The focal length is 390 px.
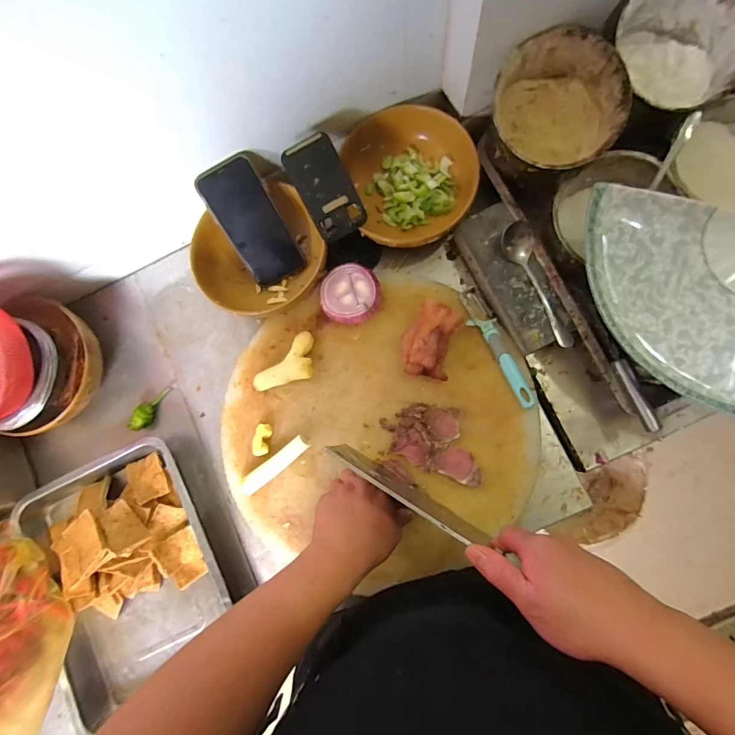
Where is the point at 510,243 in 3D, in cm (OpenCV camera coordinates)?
(18.5, -16.0, 50.7)

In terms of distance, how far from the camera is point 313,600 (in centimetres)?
35.1

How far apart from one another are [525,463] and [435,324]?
21.8cm

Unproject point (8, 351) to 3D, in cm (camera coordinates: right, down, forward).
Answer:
(-41.9, -1.8, 46.5)

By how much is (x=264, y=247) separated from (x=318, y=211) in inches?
4.04

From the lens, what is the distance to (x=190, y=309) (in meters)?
0.595

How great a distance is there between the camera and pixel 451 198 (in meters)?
0.555

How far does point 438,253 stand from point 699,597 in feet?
4.618

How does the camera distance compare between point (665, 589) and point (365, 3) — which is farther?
point (665, 589)

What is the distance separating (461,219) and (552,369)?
241mm

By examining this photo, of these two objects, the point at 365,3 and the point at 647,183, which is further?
the point at 647,183

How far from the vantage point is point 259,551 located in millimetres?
543

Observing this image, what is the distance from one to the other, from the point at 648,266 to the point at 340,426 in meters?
0.423

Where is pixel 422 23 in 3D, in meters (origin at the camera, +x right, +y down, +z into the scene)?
(0.062, -0.385, 0.444)

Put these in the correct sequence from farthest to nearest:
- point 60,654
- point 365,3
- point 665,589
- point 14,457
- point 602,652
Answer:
point 665,589 > point 14,457 > point 60,654 > point 365,3 > point 602,652

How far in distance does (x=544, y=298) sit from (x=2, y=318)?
664 mm

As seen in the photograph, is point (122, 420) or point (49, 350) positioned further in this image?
point (122, 420)

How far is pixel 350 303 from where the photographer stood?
52.3 centimetres

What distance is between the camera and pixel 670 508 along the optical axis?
1221mm

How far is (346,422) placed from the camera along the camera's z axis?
0.541 m

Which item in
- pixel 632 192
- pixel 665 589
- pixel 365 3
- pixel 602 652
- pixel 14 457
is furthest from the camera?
pixel 665 589

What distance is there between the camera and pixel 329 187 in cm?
49.7

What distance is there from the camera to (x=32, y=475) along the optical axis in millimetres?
593
